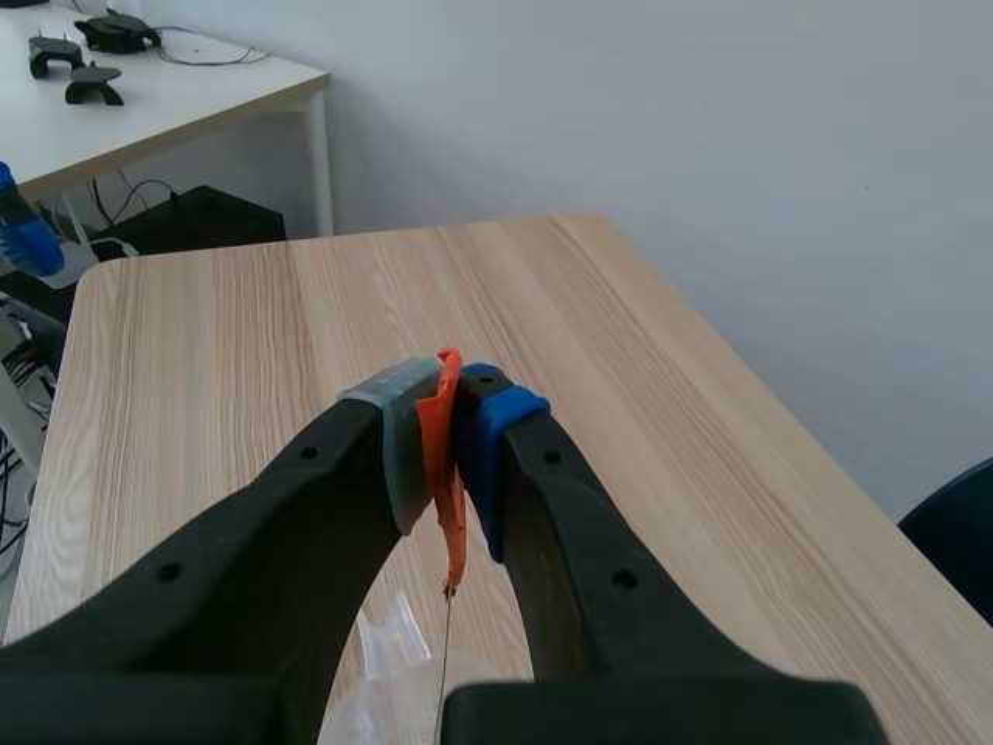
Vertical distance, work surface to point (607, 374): 0 cm
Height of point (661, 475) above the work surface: 0 cm
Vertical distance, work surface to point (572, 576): 32 cm
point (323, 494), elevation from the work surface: 31 cm
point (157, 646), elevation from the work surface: 32 cm
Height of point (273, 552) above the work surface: 31 cm
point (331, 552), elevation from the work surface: 30 cm
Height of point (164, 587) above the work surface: 32 cm
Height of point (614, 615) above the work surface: 32 cm
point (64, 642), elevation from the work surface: 32 cm
